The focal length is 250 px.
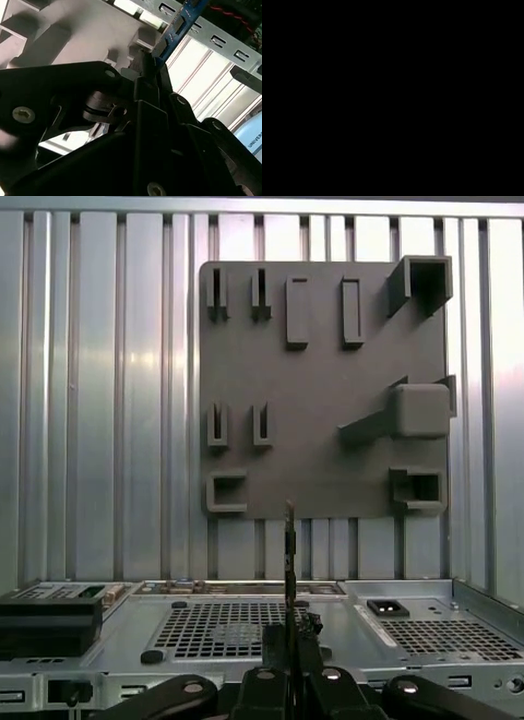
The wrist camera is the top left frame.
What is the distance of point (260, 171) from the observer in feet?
0.349

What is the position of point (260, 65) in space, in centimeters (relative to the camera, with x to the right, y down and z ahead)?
(9.8, -2.5, 19.0)

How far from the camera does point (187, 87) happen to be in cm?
39.7

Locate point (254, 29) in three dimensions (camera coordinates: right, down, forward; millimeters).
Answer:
(99, -55, 200)

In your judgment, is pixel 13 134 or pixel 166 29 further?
pixel 166 29

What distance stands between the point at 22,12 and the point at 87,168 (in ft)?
1.069

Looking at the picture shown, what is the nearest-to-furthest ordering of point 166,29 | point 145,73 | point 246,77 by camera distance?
1. point 145,73
2. point 166,29
3. point 246,77

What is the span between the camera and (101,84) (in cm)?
10.7

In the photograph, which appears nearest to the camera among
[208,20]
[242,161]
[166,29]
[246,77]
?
[242,161]

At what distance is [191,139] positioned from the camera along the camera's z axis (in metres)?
0.097

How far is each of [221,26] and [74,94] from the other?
137 millimetres

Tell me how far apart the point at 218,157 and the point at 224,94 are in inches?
13.06

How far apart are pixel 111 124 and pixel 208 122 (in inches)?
1.89

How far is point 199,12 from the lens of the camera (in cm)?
13.6

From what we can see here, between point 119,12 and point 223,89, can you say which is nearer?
point 119,12

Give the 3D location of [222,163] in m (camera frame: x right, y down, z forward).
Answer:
(0.032, 0.023, 0.090)

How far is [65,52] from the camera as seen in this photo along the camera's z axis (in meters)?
0.367

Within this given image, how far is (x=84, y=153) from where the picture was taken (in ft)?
0.254

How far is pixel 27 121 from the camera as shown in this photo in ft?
0.246

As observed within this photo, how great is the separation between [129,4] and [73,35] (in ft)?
0.293

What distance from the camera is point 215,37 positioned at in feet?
0.584

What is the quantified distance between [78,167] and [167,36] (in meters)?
0.109

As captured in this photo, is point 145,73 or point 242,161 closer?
point 242,161
